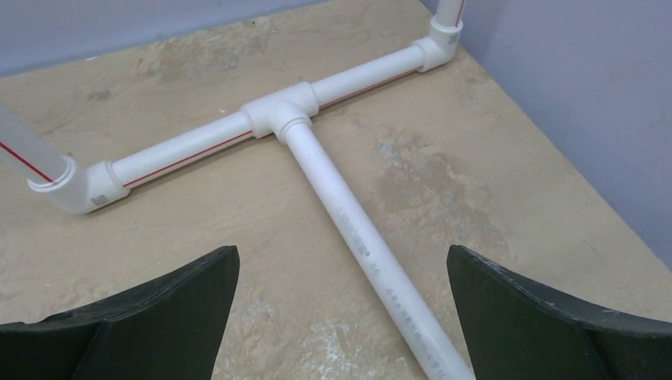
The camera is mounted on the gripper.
<question>What's the distance to point (142, 77) from the camera position? Answer in a sentence.</question>
<answer>The picture puts point (142, 77) at a depth of 40.1 centimetres.</answer>
<question>From where the camera sits, does point (244, 320) lie nearer than point (228, 19)? (yes/no)</question>
<answer>Yes.</answer>
<question>So how far is point (323, 49) from point (413, 362)? Answer in a sentence.</question>
<answer>As the crow flies, point (323, 49) to point (413, 362) is 34.2 centimetres.</answer>
<question>So how far away from us is point (323, 49) in this picture? Answer in a sentence.</question>
<answer>The camera sees point (323, 49) at a depth of 42.1 centimetres.</answer>
<question>What is the distance between the camera and point (38, 253)? Answer in a sentence.</question>
<answer>The estimated depth of point (38, 253) from the camera is 29.1 centimetres.</answer>
<question>Using depth, how far is point (142, 77) from point (360, 251)? Answer in a sentence.</question>
<answer>The real-world distance between point (142, 77) and point (360, 251) is approximately 32.2 centimetres.</answer>
<question>dist point (38, 253) to point (228, 19)? Answer in a sentence.</question>
<answer>A string stretched from point (38, 253) to point (228, 19) would measure 33.8 centimetres.</answer>
<question>is point (360, 251) further away than 20 centimetres from cam
(yes/no)</question>
<answer>Yes.</answer>
